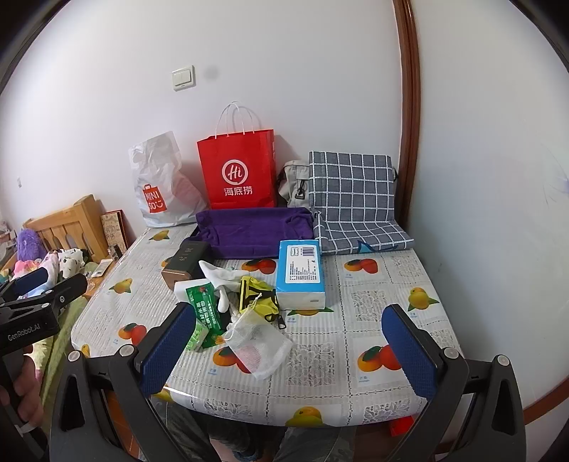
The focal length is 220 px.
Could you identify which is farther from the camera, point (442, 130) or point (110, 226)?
point (110, 226)

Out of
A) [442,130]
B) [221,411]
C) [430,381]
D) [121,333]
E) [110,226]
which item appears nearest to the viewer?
[430,381]

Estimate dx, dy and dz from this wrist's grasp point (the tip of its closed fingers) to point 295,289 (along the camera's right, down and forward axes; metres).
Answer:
(0.010, 0.049, 0.255)

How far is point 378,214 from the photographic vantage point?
0.63 m

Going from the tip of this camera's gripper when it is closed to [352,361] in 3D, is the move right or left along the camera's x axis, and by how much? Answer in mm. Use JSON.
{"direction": "right", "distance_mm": 105}

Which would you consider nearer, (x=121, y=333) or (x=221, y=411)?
(x=221, y=411)

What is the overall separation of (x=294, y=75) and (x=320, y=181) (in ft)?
1.29

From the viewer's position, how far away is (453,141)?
0.45 m

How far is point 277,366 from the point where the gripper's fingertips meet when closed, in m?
0.25

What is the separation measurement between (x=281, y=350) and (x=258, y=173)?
51.7 centimetres

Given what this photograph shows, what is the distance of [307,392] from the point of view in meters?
0.28

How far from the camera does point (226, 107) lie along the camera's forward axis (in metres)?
0.64

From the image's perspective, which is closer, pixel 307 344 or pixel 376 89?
pixel 307 344

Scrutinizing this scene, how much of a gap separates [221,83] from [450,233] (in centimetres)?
88.6

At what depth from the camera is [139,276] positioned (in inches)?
19.72

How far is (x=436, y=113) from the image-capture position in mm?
488

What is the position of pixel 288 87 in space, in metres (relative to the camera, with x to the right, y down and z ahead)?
(-0.001, -0.520, 0.607)

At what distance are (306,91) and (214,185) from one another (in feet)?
1.47

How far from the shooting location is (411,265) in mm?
498

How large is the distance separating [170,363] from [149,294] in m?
0.48

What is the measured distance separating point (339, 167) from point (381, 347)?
1.623 feet

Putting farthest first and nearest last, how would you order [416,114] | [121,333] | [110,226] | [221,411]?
[110,226] > [416,114] > [121,333] > [221,411]

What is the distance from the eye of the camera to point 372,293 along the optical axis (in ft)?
1.42

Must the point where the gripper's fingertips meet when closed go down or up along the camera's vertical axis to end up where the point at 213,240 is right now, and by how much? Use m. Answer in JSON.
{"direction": "up", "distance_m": 0.040}

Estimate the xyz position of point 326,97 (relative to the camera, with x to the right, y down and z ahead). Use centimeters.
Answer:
(13.0, -49.3, 62.4)

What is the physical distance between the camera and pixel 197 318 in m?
0.36

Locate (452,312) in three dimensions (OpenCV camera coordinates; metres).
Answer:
(0.482, 0.208, 0.487)
